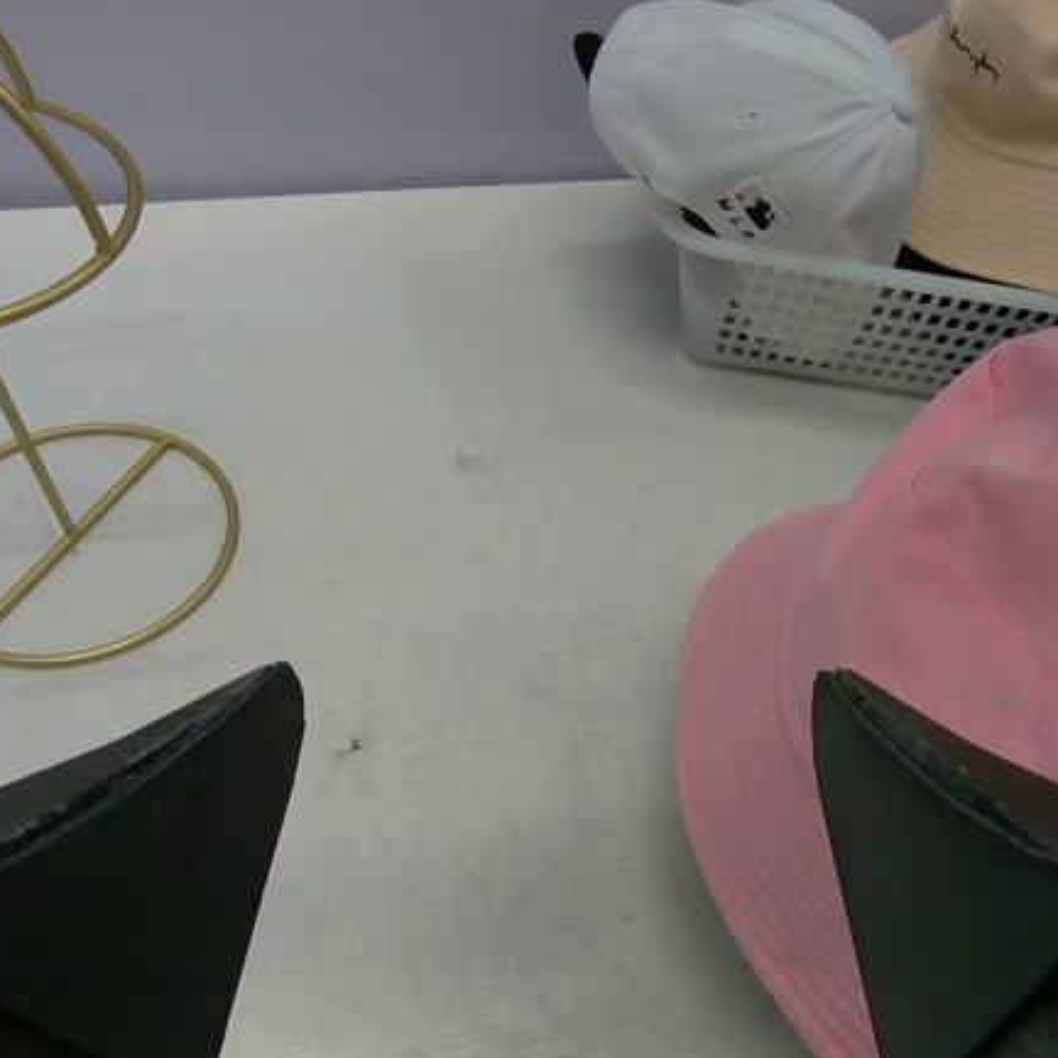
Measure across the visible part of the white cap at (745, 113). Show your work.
Real span ≈ 16.4 cm
Endpoints: (590, 83), (920, 147)
Span in the image = √((920 − 590)² + (147 − 83)²) = 336 px
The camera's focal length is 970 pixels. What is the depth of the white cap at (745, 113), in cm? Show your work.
Distance = focal length × real span ÷ span in the image = 970 × 16.4 ÷ 336 = 47.3 cm
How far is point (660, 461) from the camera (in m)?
0.529
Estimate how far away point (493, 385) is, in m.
0.551
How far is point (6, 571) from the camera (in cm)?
43.5
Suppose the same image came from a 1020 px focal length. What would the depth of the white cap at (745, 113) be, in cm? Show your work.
Distance = focal length × real span ÷ span in the image = 1020 × 16.4 ÷ 336 = 49.8 cm
